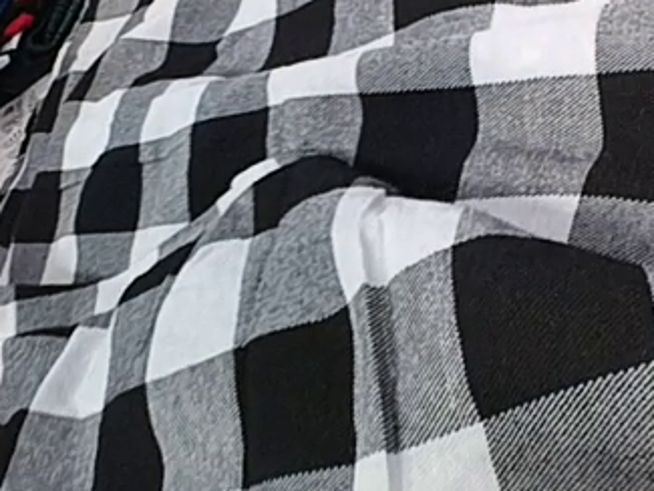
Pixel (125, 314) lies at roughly 239mm from the camera.
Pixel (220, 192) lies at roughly 254mm from the camera.
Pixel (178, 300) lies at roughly 217mm from the camera.
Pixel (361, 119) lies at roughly 221mm from the camera.
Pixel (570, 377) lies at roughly 120mm from the camera.
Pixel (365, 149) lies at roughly 219mm from the camera.
